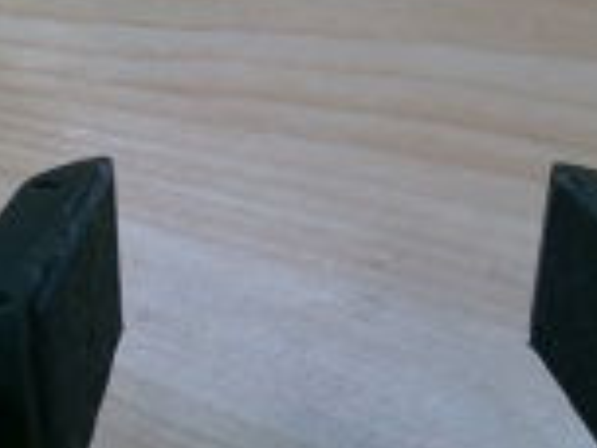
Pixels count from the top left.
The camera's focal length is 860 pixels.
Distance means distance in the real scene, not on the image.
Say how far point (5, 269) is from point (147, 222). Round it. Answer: 3in
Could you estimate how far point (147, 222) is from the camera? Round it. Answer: 6in
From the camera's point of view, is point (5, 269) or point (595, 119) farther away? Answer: Point (595, 119)
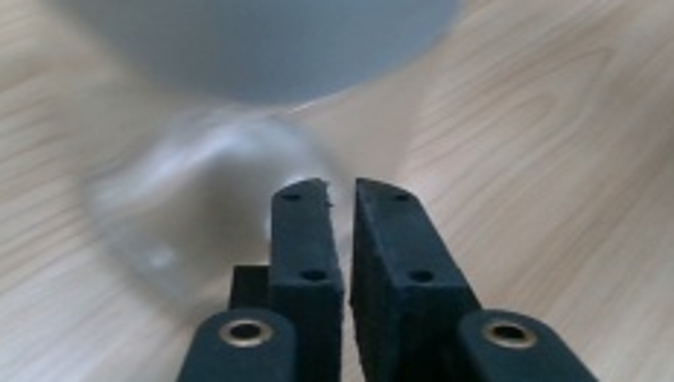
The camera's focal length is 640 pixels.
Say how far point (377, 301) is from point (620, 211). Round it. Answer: 11in
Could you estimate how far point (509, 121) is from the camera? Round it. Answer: 14in
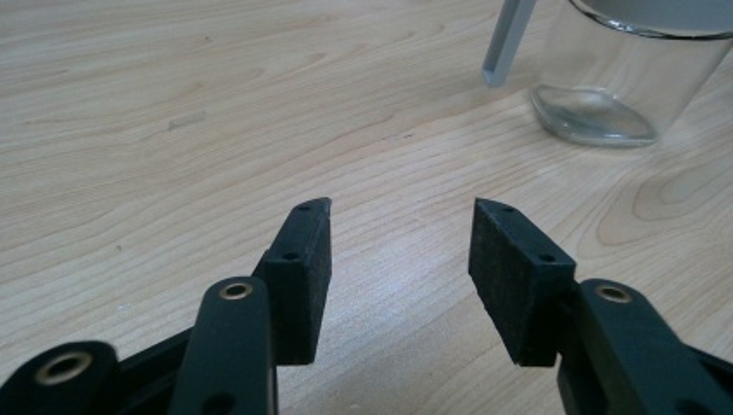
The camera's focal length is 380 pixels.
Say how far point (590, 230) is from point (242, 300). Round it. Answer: 10in
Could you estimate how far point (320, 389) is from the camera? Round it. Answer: 7in
